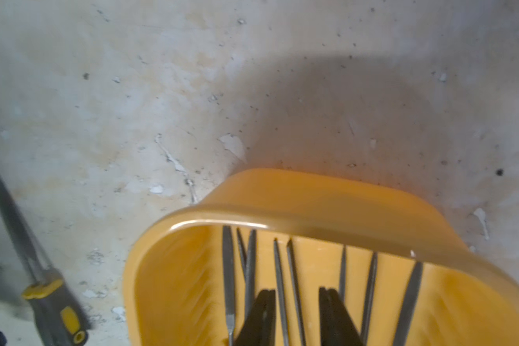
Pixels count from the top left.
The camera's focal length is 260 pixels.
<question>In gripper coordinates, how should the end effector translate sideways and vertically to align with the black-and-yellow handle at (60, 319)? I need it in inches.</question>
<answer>left 7.4 in / down 4.7 in</answer>
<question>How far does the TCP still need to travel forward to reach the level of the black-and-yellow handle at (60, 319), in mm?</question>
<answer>approx. 71 mm</answer>
